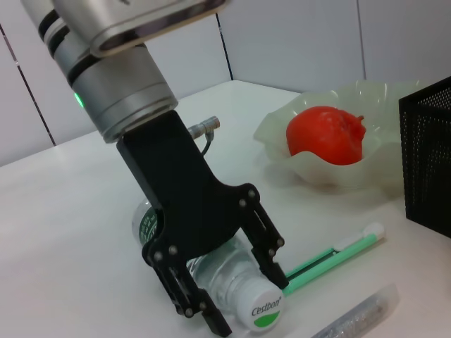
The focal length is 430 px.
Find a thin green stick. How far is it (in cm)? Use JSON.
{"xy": [331, 258], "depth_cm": 33.7}
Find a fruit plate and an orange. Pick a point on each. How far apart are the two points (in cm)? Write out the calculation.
Fruit plate: at (395, 172), depth ~ 40.3 cm
Orange: at (325, 135), depth ~ 43.4 cm
Difference in the image plane ~ 6.9 cm
Depth difference = 43.4 - 40.3 = 3.1 cm
Total distance = sqrt(difference in the image plane**2 + depth difference**2) = sqrt(6.9**2 + 3.1**2) = 7.6 cm
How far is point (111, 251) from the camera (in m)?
0.441
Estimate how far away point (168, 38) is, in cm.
87.0
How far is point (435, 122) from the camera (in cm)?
30.8
